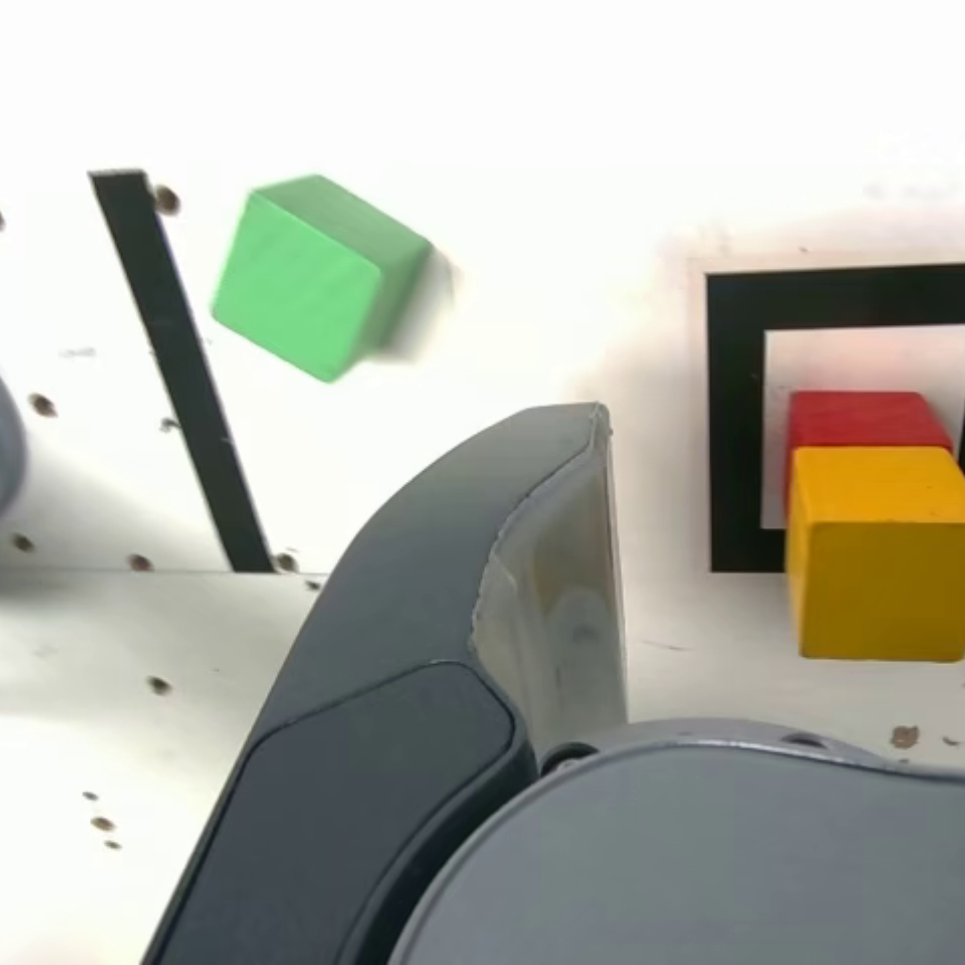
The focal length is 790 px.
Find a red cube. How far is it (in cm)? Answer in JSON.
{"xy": [821, 417], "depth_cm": 22.9}
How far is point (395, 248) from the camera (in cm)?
22.0
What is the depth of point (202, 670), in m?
0.340
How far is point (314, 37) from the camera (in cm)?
21.8
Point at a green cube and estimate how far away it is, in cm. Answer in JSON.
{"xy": [320, 272], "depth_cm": 20.7}
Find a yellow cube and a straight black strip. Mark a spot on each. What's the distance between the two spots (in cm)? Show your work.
Yellow cube: at (889, 523), depth ≈ 17.7 cm
Straight black strip: at (125, 196), depth ≈ 24.6 cm
Offset across the image ≈ 23.8 cm
Depth offset = 24.6 - 17.7 = 6.9 cm
Distance = sqrt(offset across the image^2 + depth offset^2) = sqrt(23.8^2 + 6.9^2) = 24.8 cm
